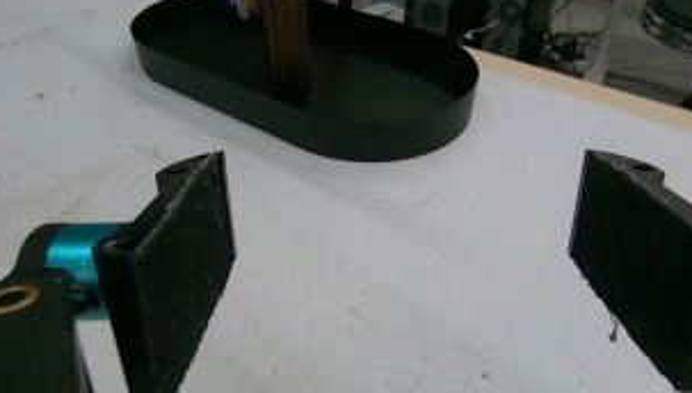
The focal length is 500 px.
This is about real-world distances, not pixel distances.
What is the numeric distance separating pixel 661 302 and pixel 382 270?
0.544ft

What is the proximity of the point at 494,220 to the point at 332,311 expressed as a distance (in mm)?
107

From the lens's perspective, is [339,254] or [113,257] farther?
[339,254]

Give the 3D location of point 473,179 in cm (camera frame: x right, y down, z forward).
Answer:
(7.8, -1.0, 30.0)

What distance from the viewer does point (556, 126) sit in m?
0.345

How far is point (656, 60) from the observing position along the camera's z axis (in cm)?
190.0

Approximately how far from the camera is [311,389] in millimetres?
195

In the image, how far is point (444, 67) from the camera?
0.396 m

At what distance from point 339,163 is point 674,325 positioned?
24.5 centimetres

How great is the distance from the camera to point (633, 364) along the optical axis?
202 mm

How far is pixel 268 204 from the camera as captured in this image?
28.2 cm

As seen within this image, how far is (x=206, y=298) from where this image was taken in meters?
0.095

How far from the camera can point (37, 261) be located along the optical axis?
8.0cm

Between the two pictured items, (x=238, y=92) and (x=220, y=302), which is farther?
(x=238, y=92)

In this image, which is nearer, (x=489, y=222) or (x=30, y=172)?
(x=489, y=222)

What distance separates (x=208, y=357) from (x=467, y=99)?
0.220 meters

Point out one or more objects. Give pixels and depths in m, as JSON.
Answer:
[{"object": "tray", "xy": [382, 108], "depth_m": 0.361}]

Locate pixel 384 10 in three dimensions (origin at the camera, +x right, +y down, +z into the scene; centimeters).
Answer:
(15.0, -70.7, 189.9)
